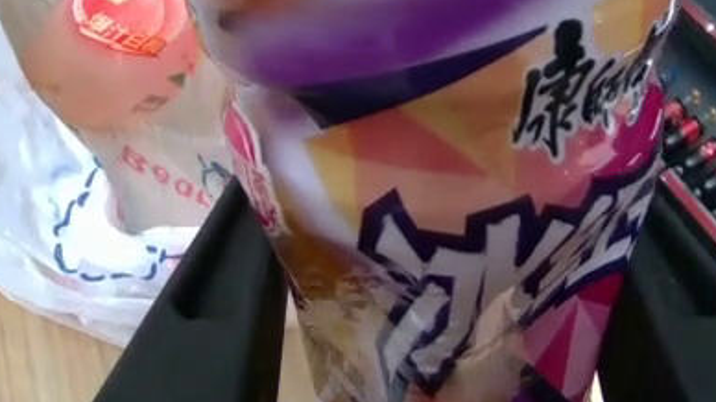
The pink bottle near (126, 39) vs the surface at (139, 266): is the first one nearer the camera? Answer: Nope.
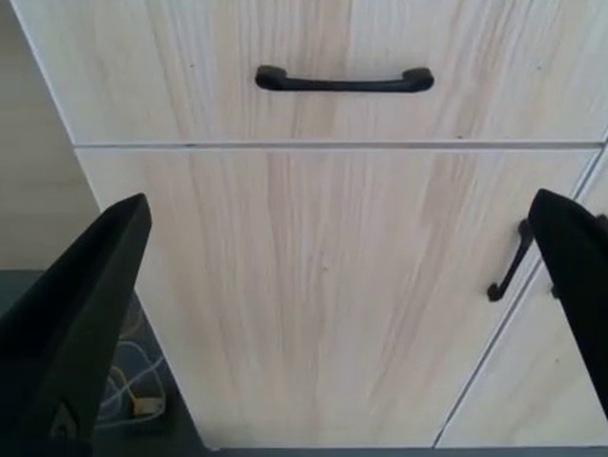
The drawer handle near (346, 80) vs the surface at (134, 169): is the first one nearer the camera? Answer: Yep.
